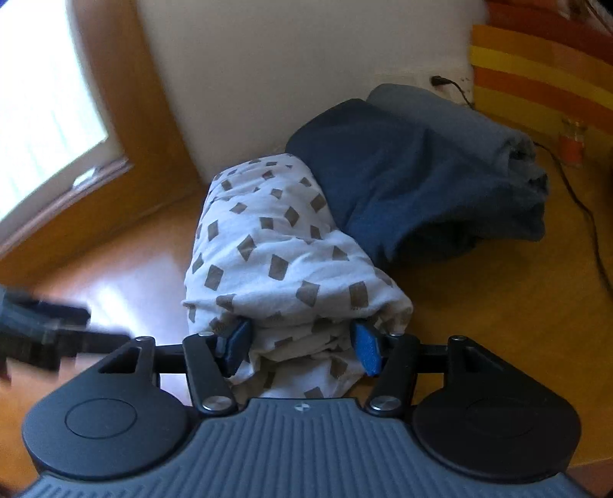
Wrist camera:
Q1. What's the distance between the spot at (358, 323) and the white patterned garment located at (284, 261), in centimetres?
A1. 3.9

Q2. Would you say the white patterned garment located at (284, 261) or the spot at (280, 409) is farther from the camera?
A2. white patterned garment located at (284, 261)

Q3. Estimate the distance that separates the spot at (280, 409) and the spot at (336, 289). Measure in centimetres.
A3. 5.5

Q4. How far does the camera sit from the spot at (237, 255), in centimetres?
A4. 11.5

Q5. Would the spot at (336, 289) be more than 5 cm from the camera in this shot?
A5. Yep.

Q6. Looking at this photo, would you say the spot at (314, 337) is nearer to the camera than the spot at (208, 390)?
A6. Nope.

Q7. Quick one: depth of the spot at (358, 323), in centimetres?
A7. 10.9

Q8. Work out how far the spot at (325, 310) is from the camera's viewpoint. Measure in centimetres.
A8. 10.6

